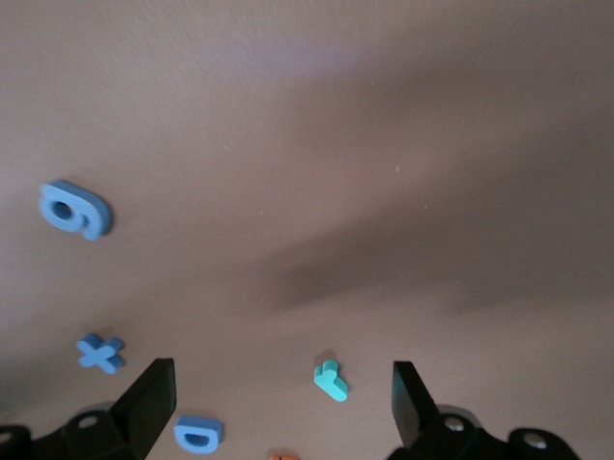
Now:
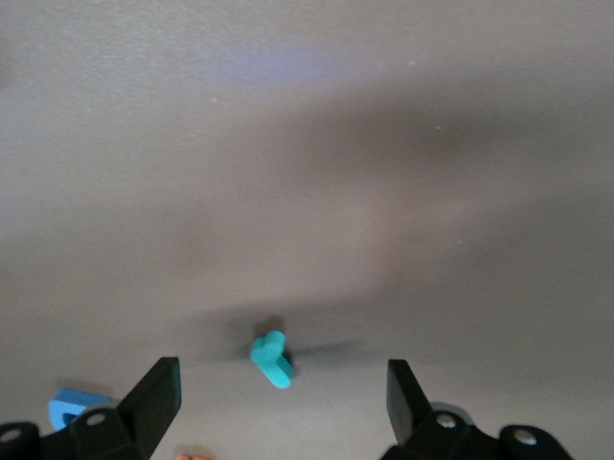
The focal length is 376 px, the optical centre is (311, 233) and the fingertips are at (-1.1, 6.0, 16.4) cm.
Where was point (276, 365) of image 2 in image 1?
[334, 385]
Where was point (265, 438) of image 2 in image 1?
[335, 438]
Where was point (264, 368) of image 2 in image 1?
[326, 388]
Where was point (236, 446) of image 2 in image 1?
[313, 446]
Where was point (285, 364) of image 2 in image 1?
[341, 383]
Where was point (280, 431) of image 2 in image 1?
[346, 432]
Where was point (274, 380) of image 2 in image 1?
[334, 396]
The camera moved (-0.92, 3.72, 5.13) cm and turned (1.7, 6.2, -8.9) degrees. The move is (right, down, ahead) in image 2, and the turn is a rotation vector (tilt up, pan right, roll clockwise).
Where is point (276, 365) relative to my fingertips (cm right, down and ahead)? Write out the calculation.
Match in image 1: (334, 385)
Lens distortion: small
Without the rotation = (334, 385) rotated by (-1.7, -6.2, 8.9) degrees = (268, 397)
Disparity in y = 397 - 365 = 32 px
Pixels from centre = 397 - 233 = 164 px
Depth = (focal length × move down - pixels from centre × move ahead) / disparity = (376 × 3.72 - 164 × 5.13) / 32 = (1398.72 - 841.32) / 32 = 557.4 / 32 = 17.4 cm
Right of the camera = (x - centre x) × depth / focal length = (276 - 311) × 17.4 / 376 = -1.6 cm
Down from the camera = (y - centre y) × depth / focal length = (365 - 233) × 17.4 / 376 = 6.1 cm
From the fingertips = (right, down, depth) - fingertips = (-1.6, 6.1, 17.4) - (-1.1, 6.0, 16.4) = (-0.5, 0.1, 1.0) cm
Would the fingertips close on that exact spot? maybe
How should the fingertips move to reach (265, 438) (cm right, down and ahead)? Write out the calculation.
Match in image 1: (335, 438)
Lens distortion: small, but the point shifts too little to triangulate reliably
Depth ≈ 19.9 cm
Right of the camera ≈ -2.5 cm
Down from the camera ≈ 11.0 cm
From the fingertips = (right, down, depth) - fingertips = (-2.5, 11.0, 19.9) - (-1.1, 6.0, 16.4) = (-1.4, 5.0, 3.5) cm
Would the fingertips close on that exact spot? no
